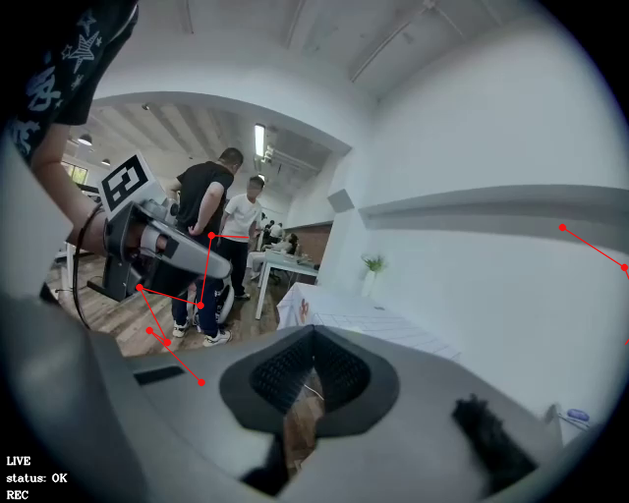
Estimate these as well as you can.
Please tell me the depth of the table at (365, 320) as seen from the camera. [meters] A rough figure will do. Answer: Approximately 0.6 m
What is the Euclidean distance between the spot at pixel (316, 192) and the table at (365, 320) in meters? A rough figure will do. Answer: Approximately 2.9 m
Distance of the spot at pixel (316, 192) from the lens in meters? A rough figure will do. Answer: Approximately 3.1 m
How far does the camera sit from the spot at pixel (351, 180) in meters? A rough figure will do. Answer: Approximately 1.3 m
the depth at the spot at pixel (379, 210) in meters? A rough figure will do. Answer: Approximately 1.2 m
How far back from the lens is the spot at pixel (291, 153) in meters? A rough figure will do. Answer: Approximately 3.5 m
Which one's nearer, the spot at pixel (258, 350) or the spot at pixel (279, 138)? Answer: The spot at pixel (258, 350)
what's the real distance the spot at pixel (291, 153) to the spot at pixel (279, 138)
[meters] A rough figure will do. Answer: Approximately 0.6 m
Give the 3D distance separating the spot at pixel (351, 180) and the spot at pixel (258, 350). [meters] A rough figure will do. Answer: Approximately 1.5 m
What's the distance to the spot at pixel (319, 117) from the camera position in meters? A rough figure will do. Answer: Approximately 1.3 m
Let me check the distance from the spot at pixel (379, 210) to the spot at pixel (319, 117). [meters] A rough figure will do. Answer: Approximately 1.2 m
